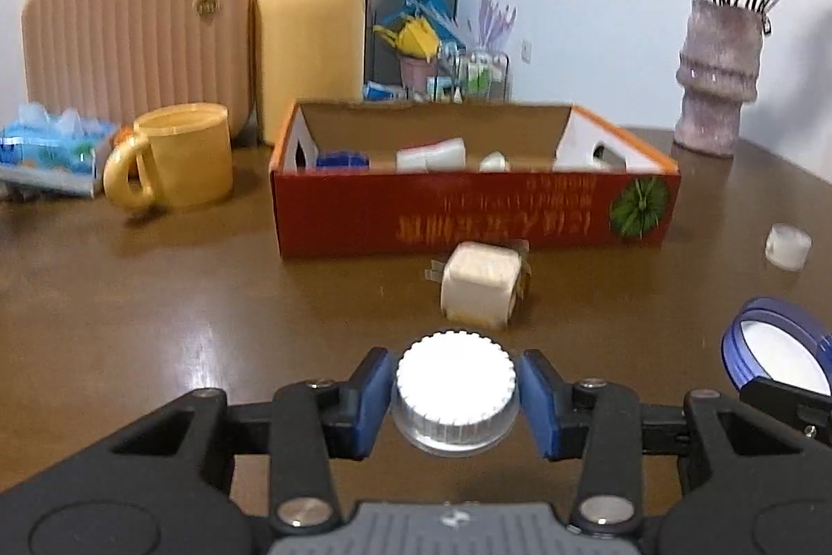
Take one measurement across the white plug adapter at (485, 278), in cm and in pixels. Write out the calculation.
True size: about 5.4 cm
Endpoints: (482, 327), (488, 244)
Size in pixels = sqrt((488 - 482)^2 + (327 - 244)^2) = 83 px
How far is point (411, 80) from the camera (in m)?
2.792
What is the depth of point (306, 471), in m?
0.069
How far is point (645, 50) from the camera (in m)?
1.236
